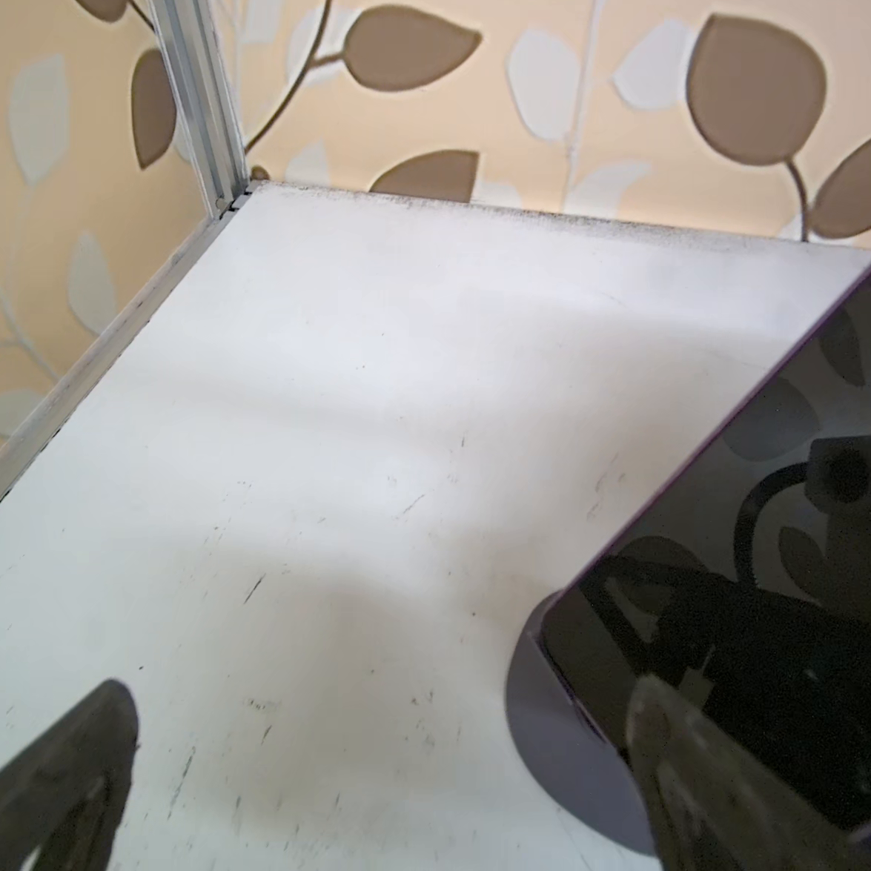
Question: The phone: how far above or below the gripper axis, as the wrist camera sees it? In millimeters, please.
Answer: Up: 14 millimetres.

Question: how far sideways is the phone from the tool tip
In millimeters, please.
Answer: Right: 99 millimetres.

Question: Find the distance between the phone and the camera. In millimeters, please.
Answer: 104 millimetres.

